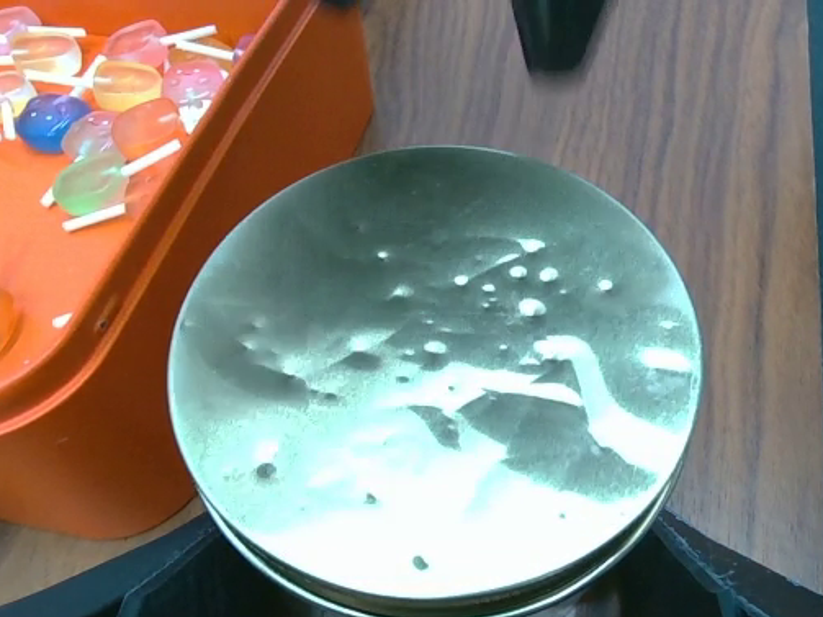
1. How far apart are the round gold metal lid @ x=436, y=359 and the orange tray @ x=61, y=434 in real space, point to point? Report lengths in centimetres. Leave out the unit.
7.1
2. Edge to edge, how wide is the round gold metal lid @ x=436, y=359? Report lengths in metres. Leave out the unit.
0.078
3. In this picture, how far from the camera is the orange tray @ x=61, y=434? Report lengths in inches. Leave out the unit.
4.4
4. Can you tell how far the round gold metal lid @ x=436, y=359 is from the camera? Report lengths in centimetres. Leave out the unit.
9.6
